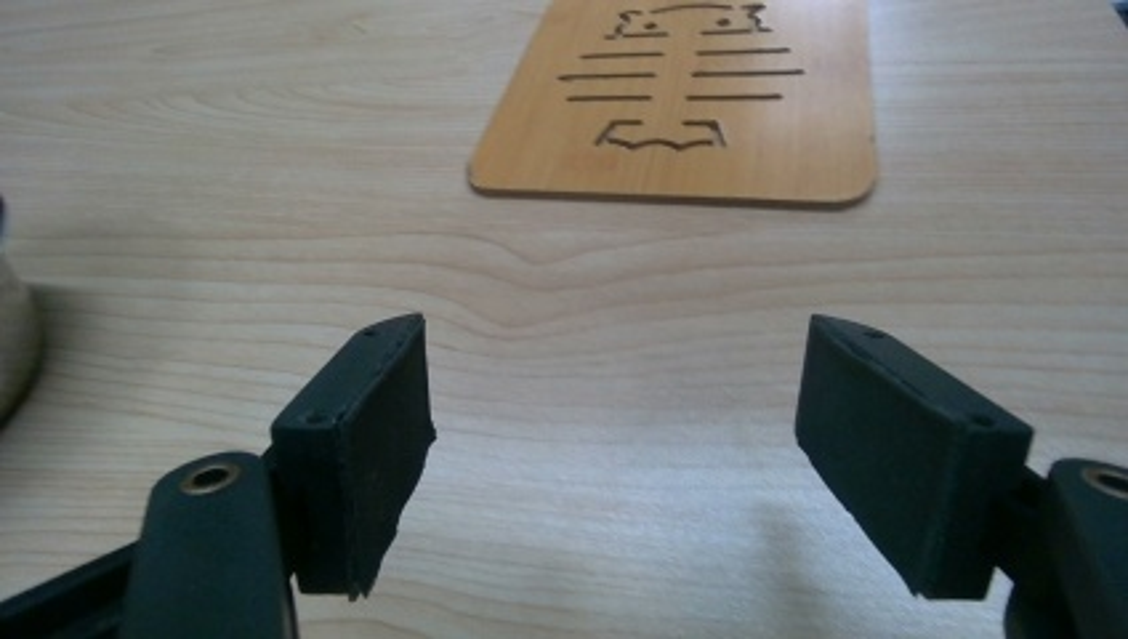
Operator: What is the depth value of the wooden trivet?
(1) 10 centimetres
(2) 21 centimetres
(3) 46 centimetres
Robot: 2
